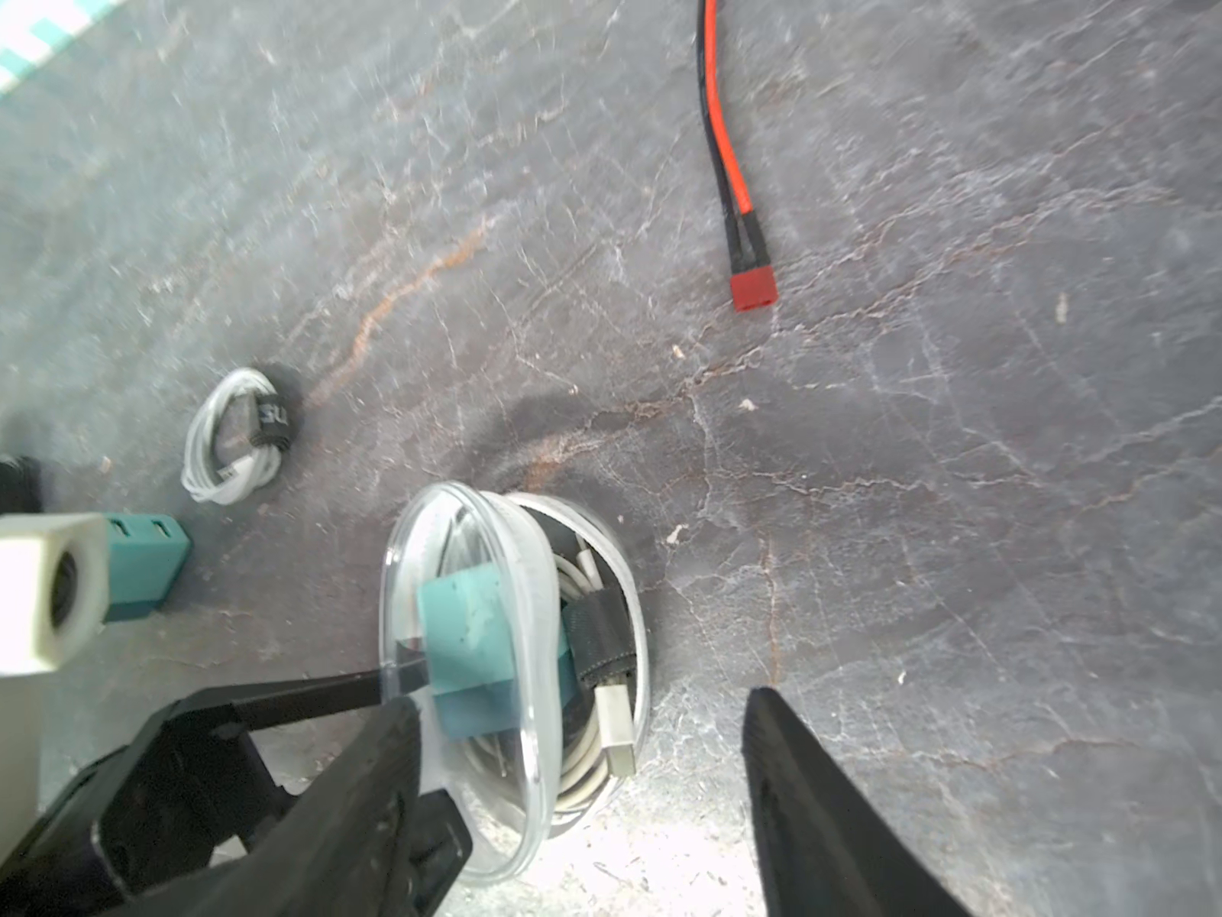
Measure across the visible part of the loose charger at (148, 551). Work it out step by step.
True size ~ 5.0 cm
Opposite edges: (148, 616), (149, 514)
Size in the image = sqrt((149 - 148)**2 + (616 - 514)**2) = 102 px
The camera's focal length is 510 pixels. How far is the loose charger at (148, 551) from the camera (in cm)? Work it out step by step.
Depth = focal length * true size / size in the image = 510 * 5.0 / 102 = 25.0 cm
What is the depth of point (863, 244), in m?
0.164
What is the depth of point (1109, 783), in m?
0.126
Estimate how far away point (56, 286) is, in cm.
36.2
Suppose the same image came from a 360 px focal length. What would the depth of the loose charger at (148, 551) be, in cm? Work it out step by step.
Depth = focal length * true size / size in the image = 360 * 5.0 / 102 = 17.6 cm
